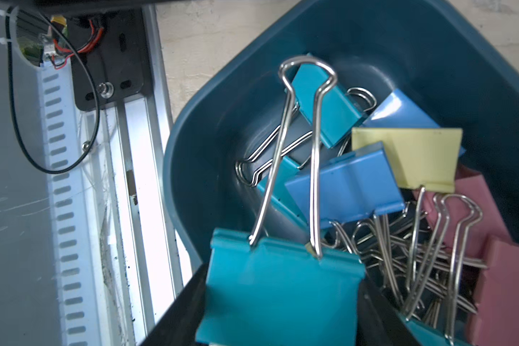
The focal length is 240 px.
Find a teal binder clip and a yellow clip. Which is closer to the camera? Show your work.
Teal binder clip: pixel (282, 291), depth ~ 7.5 cm
Yellow clip: pixel (423, 151), depth ~ 12.4 cm
Comparison: 7.5 < 12.4
Answer: teal binder clip
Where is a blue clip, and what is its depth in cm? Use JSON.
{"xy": [358, 188], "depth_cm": 12.7}
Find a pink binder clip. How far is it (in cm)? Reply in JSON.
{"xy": [471, 184], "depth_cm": 12.6}
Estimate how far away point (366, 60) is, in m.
0.170
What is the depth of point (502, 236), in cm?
12.5
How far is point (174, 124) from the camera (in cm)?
13.0
